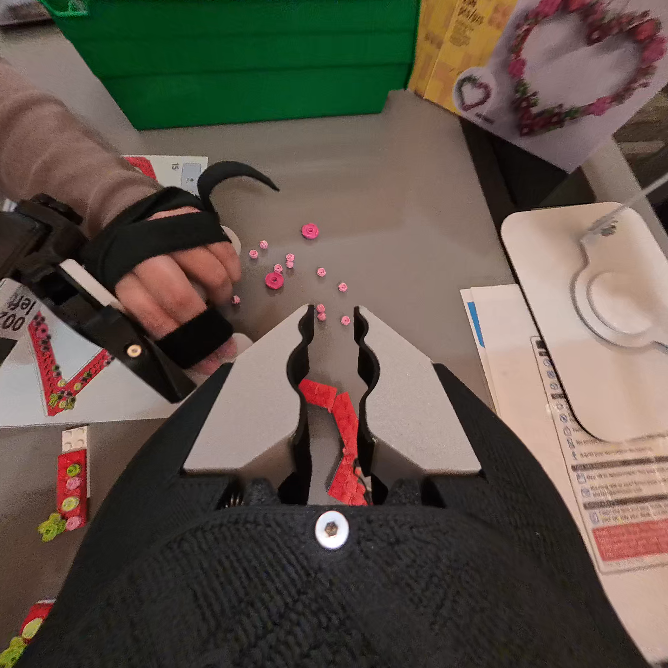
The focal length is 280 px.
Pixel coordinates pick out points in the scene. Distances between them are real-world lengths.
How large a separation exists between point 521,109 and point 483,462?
38.7 cm

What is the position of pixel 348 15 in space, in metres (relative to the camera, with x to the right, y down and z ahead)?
(0.011, -0.257, 0.229)

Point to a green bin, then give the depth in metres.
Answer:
[253, 61], 0.249 metres

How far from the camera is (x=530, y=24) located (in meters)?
0.246

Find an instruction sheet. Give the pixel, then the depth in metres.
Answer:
(107,405), 0.213 metres

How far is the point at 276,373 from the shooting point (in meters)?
0.091

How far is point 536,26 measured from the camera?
245 mm

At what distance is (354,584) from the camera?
0.044 m

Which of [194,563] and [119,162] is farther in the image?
[119,162]

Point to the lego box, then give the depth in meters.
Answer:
(544, 69), 0.263 meters

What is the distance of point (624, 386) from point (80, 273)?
0.406m

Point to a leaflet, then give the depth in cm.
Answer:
(552, 460), 22.7 cm

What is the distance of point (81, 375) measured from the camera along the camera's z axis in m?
0.217

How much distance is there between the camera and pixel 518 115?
0.302 meters

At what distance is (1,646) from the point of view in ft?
0.556

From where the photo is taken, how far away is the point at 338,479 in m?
0.203

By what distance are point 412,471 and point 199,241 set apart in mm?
174

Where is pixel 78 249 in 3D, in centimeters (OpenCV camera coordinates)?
(-15.4, -5.0, 17.0)

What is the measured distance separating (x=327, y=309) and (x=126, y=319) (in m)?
0.145

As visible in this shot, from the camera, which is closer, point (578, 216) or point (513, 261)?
point (513, 261)

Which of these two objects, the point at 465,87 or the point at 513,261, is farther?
the point at 465,87
